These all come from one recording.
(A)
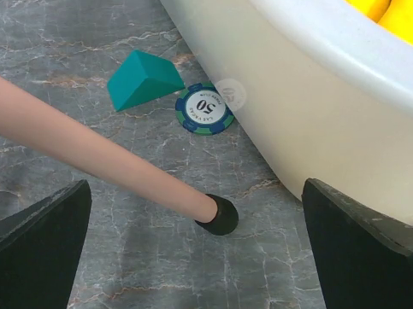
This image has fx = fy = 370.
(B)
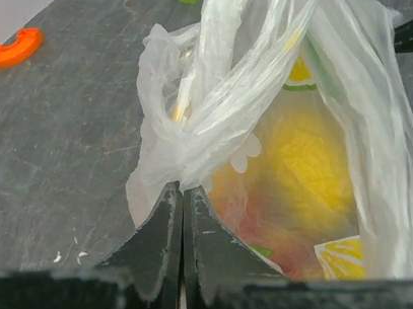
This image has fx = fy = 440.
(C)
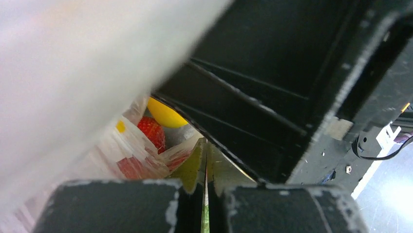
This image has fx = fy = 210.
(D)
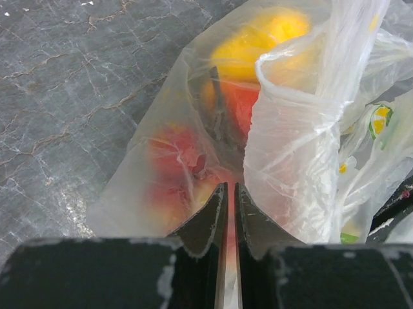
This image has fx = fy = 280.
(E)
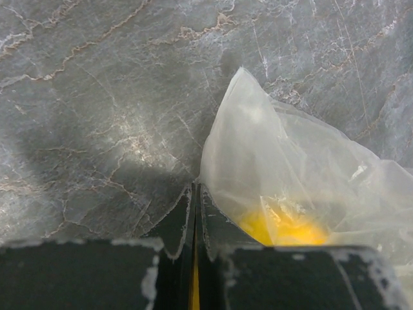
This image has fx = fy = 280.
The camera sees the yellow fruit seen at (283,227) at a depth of 17.6 centimetres.
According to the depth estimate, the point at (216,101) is 15.3 centimetres from the camera.
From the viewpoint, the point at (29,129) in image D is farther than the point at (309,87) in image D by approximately 6.4 centimetres.
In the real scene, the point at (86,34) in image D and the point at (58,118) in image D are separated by 7.4 centimetres, point to point.
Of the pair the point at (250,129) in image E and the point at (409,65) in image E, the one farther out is the point at (409,65) in image E.
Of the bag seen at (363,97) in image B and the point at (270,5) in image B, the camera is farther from the bag seen at (363,97) in image B.
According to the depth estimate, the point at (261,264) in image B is 8.3 centimetres from the camera.
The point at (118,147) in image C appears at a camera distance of 14.4 centimetres.
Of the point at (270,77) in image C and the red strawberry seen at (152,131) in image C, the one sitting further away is the red strawberry seen at (152,131) in image C.
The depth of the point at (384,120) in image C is 7.2 centimetres.
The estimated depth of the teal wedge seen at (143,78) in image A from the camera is 23.2 centimetres.
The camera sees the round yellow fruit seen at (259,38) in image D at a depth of 23.5 centimetres.
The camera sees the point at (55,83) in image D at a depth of 23.6 centimetres.
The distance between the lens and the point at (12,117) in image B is 54.3 centimetres.
